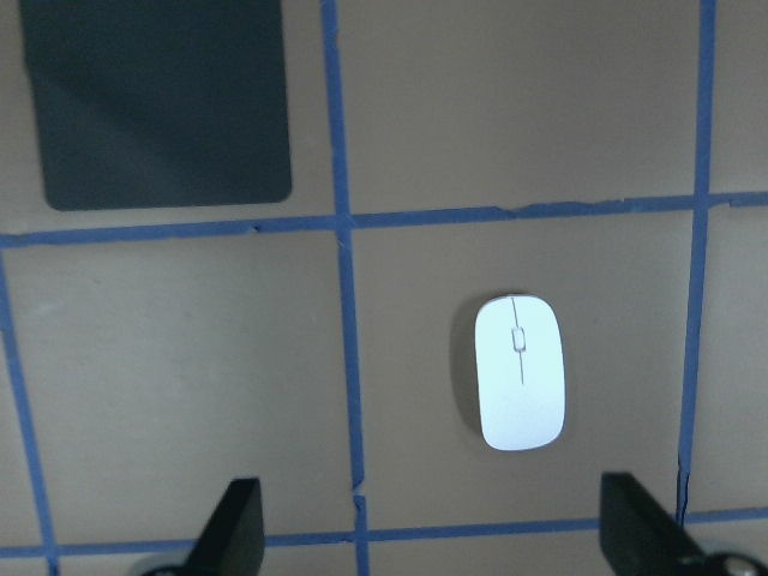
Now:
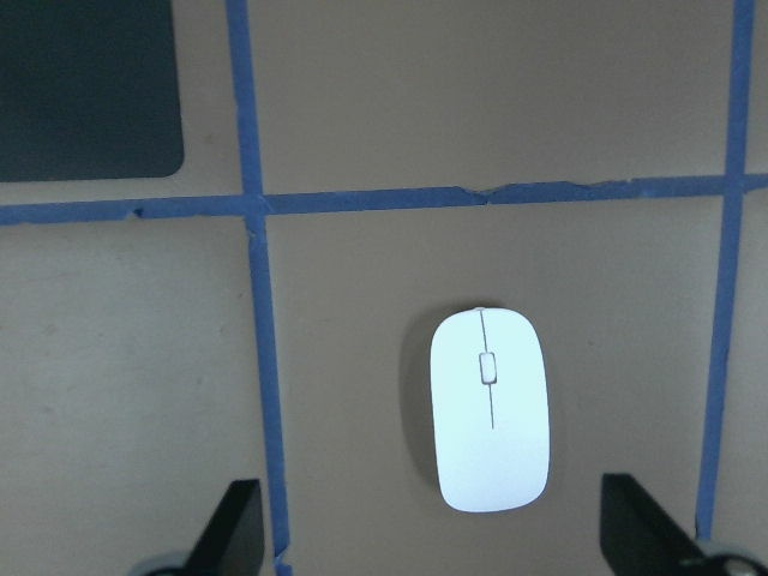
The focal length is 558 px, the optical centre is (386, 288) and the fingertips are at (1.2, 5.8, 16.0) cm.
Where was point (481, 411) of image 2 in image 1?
[513, 371]
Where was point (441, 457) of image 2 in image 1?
[482, 407]
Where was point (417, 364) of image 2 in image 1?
[464, 337]
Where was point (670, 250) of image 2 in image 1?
[654, 251]
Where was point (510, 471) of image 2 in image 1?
[535, 418]
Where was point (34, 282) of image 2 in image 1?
[177, 281]
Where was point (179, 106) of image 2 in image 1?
[289, 150]
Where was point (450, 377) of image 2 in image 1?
[490, 346]
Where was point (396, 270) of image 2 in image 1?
[448, 268]
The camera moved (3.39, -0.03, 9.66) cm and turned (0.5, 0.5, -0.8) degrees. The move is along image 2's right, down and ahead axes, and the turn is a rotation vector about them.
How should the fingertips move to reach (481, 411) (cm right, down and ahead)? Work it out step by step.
In image 1: (513, 371)
Lens distortion: small
Corrected for the turn = (513, 371) rotated by (-0.5, -0.5, 0.8) degrees = (507, 378)
Disparity in y = 378 - 411 = -33 px
Pixels from centre = 378 - 288 = 90 px
Depth = (focal length × move down - pixels from centre × move ahead) / disparity = (558 × (-0.03) - 90 × 9.66) / (-33) = (-16.74 - 869.4) / (-33) = -886.14 / (-33) = 26.9 cm
Right of the camera = (x - centre x) × depth / focal length = (481 - 386) × 26.9 / 558 = 4.6 cm
Down from the camera = (y - centre y) × depth / focal length = (411 - 288) × 26.9 / 558 = 5.9 cm
From the fingertips = (right, down, depth) - fingertips = (4.6, 5.9, 26.9) - (1.2, 5.8, 16.0) = (3.4, 0.1, 10.9) cm
Between the fingers? no
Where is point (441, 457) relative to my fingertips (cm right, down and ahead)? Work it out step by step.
In image 1: (482, 407)
Lens distortion: small
Corrected for the turn = (482, 407) rotated by (-0.5, -0.5, 0.8) degrees = (475, 413)
Disparity in y = 413 - 457 = -44 px
Pixels from centre = 413 - 288 = 125 px
Depth = (focal length × move down - pixels from centre × move ahead) / disparity = (558 × (-0.03) - 125 × 9.66) / (-44) = (-16.74 - 1207.5) / (-44) = -1224.24 / (-44) = 27.8 cm
Right of the camera = (x - centre x) × depth / focal length = (441 - 386) × 27.8 / 558 = 2.7 cm
Down from the camera = (y - centre y) × depth / focal length = (457 - 288) × 27.8 / 558 = 8.4 cm
From the fingertips = (right, down, depth) - fingertips = (2.7, 8.4, 27.8) - (1.2, 5.8, 16.0) = (1.5, 2.6, 11.8) cm
Between the fingers? no
